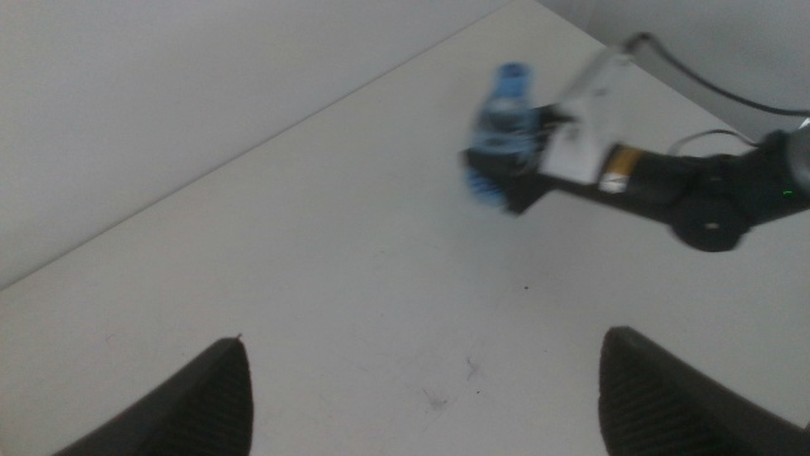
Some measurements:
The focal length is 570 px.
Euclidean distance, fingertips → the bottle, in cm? about 39.9 cm
